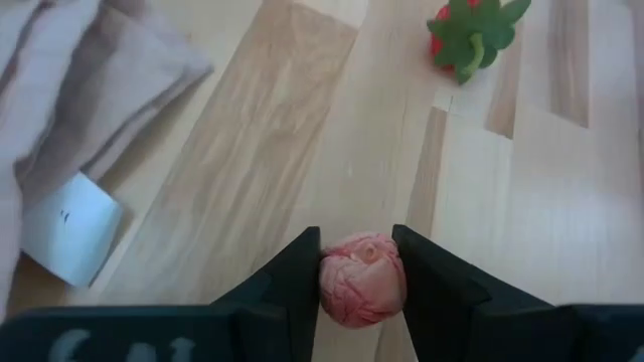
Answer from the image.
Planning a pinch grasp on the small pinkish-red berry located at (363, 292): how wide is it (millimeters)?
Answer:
23
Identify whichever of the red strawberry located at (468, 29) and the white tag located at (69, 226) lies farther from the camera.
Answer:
red strawberry
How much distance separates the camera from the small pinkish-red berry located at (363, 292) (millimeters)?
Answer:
84
